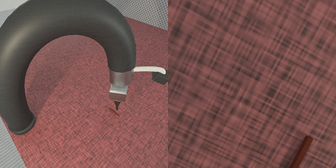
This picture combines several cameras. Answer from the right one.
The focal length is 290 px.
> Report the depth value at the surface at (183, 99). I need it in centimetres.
About 18.5 centimetres
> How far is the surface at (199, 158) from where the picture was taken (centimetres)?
About 19.1 centimetres
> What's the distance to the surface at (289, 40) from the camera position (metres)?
About 0.181 metres
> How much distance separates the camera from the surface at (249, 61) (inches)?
About 7.2 inches
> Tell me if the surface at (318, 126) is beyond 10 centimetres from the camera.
Yes
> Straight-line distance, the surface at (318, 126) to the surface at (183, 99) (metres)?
About 0.089 metres
